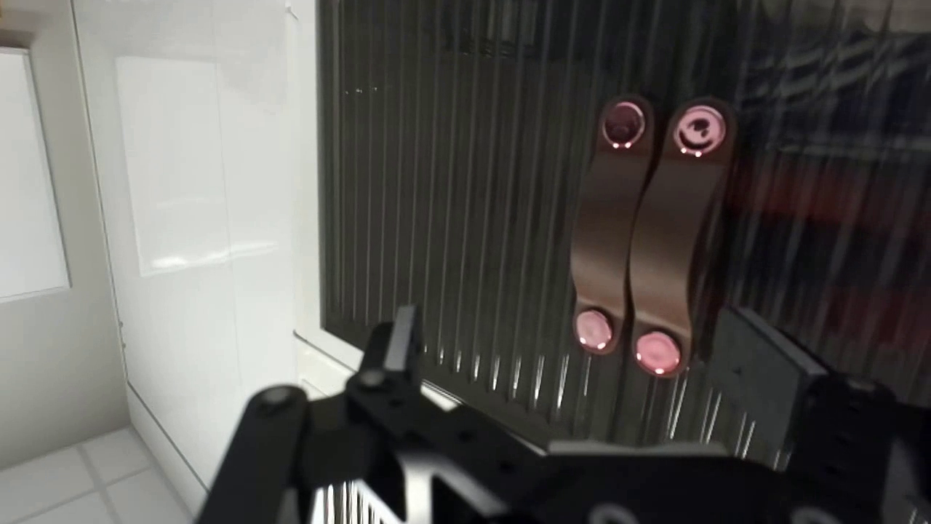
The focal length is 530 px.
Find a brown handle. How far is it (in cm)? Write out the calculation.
Pixel: (686, 184)
Edges: (646, 370), (702, 99)
Size in the image = sqrt((702 - 646)^2 + (370 - 99)^2) = 277 px
Real size: about 9.5 cm
Distance = focal length * real size / size in the image = 530 * 9.5 / 277 = 18.2 cm
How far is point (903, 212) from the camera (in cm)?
15.4
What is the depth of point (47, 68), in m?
2.002
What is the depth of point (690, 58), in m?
0.176
